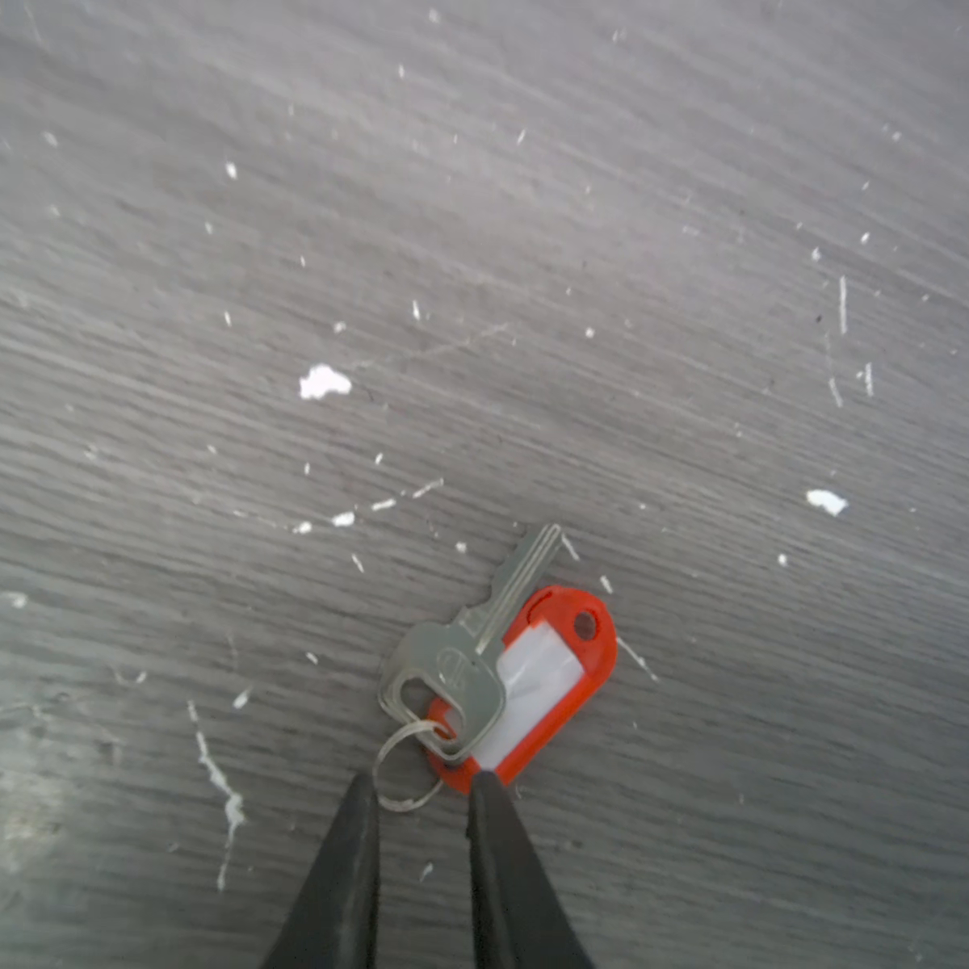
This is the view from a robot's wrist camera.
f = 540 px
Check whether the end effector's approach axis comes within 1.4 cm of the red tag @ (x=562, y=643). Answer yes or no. no
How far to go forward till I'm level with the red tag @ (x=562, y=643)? Roughly 2.9 cm ahead of the tips.
